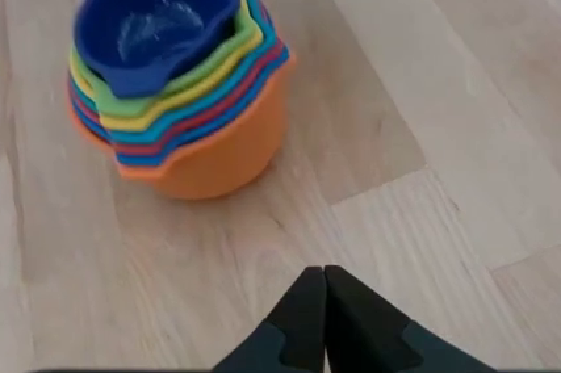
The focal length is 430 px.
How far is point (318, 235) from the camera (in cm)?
17.8
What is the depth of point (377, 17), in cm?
22.0
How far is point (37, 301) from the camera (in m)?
0.184
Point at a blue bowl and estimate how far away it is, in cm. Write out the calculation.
Location: (153, 19)
Edges: (75, 34), (226, 34)
Span in pixels = 226 - 75 = 151 px
Real span: about 5.2 cm
Depth = focal length * real span / span in pixels = 430 * 5.2 / 151 = 14.8 cm
